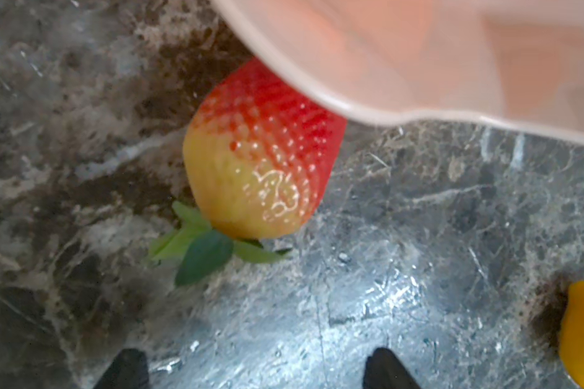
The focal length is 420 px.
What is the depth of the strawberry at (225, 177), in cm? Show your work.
Real span ≈ 3.6 cm
Opposite edges: (183, 148), (299, 228)
Span in the image = sqrt((299 - 183)^2 + (228 - 148)^2) = 141 px
Distance = focal length * real span / span in the image = 420 * 3.6 / 141 = 10.7 cm
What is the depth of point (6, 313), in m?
0.111
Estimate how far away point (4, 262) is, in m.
0.111
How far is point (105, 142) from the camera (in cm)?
12.0
